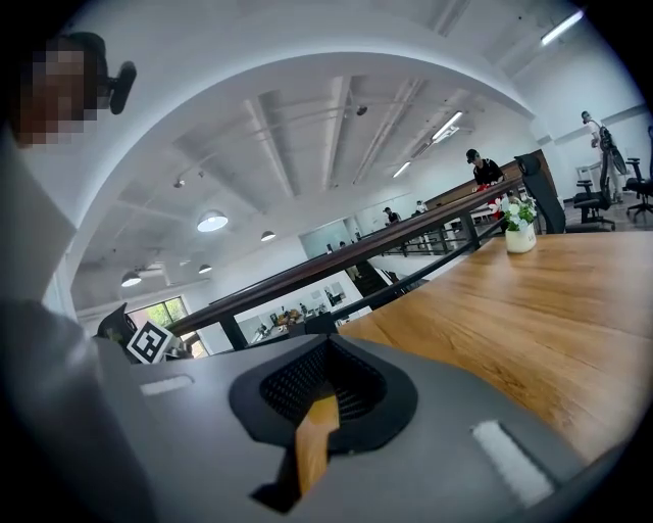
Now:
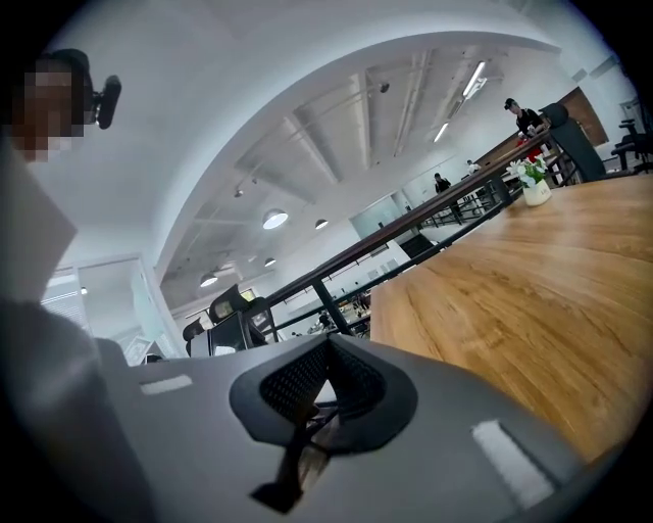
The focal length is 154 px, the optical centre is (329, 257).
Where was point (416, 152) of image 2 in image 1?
[375, 183]
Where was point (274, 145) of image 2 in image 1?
[234, 140]
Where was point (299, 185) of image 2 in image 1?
[251, 190]
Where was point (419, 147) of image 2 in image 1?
[378, 179]
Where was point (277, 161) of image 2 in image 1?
[232, 159]
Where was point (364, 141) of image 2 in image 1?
[328, 161]
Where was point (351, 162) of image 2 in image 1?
[310, 179]
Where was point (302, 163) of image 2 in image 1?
[259, 168]
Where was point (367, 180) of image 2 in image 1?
[323, 200]
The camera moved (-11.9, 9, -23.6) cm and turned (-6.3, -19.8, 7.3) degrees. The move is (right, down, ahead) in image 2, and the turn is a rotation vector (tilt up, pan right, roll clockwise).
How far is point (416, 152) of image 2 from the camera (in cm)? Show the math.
Match in image 1: (375, 183)
Lens distortion: too large to triangulate
Estimated depth ≈ 515.1 cm
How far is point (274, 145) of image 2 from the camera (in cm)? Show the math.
Match in image 1: (234, 140)
Lens distortion: too large to triangulate
Estimated depth ≈ 284.5 cm
